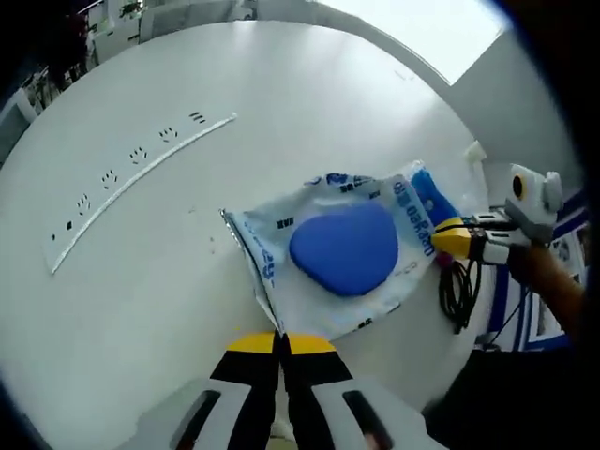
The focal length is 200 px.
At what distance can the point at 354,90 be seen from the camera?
0.303 meters

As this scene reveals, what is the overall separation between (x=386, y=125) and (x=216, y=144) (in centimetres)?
29.3

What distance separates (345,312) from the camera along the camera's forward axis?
15.3cm

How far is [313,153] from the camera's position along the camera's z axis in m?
0.224

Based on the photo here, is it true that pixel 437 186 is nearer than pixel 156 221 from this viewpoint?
No

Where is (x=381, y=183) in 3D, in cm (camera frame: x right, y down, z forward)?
(9.4, -5.7, 18.6)

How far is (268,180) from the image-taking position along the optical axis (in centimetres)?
19.9

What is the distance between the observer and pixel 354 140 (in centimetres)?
25.0

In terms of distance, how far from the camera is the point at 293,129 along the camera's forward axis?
228 millimetres

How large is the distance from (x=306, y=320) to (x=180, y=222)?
140 millimetres

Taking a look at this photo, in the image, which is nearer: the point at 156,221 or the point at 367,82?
the point at 156,221

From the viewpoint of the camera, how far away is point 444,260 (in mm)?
223

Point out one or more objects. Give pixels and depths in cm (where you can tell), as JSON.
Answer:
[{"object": "cable", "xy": [457, 292]}, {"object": "white table", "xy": [187, 235], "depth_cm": 16.6}, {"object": "plastic bag", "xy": [342, 253], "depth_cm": 16.3}]

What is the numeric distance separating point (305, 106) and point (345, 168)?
0.392ft

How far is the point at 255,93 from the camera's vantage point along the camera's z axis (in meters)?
0.235

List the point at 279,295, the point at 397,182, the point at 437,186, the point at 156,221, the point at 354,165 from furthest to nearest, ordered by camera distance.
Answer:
the point at 437,186 → the point at 354,165 → the point at 397,182 → the point at 156,221 → the point at 279,295

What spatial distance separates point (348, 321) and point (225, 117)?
264 millimetres

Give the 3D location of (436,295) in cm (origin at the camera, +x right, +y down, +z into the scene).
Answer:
(20.6, 8.1, 21.6)
